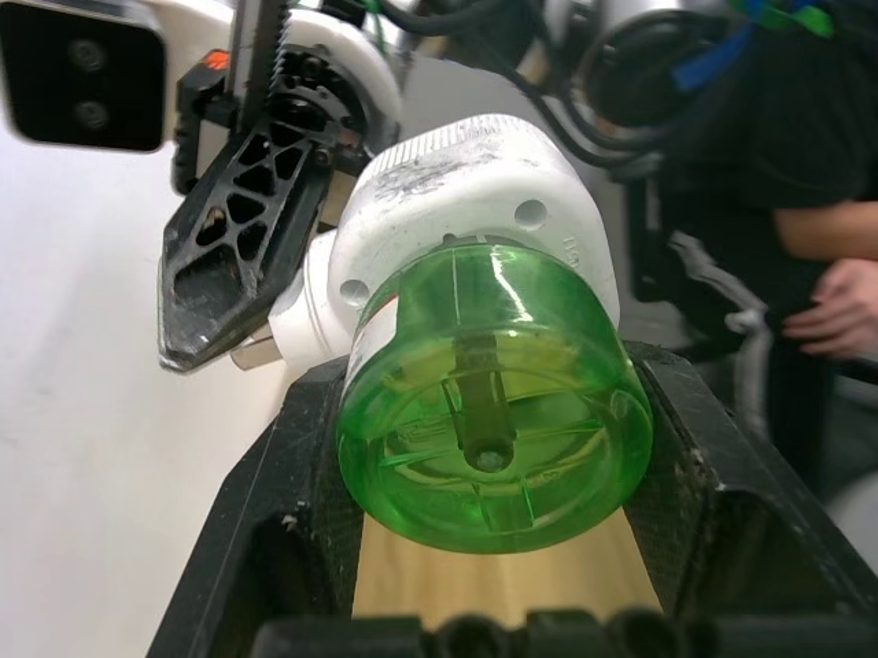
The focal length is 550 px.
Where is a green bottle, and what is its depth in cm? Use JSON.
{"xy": [495, 421], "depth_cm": 7.0}
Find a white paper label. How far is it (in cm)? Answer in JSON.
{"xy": [379, 329], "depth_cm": 7.3}
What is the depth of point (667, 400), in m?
0.07
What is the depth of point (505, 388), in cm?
6.7
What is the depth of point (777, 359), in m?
0.92
